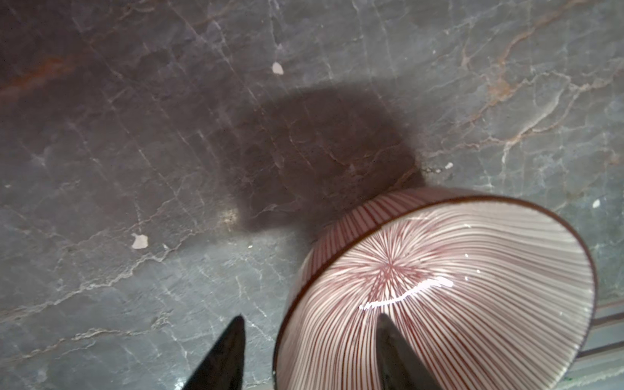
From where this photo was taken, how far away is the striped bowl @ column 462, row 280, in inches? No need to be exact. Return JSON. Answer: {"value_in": 5}
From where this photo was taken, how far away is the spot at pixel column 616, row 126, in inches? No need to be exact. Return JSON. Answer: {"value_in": 5}
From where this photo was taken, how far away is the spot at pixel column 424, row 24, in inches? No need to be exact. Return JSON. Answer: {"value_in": 4}
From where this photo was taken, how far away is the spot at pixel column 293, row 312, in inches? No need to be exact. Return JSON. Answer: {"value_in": 3}
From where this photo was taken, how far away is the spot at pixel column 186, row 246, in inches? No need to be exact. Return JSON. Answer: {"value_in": 5}
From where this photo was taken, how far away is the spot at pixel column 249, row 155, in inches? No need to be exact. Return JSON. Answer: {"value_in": 5}
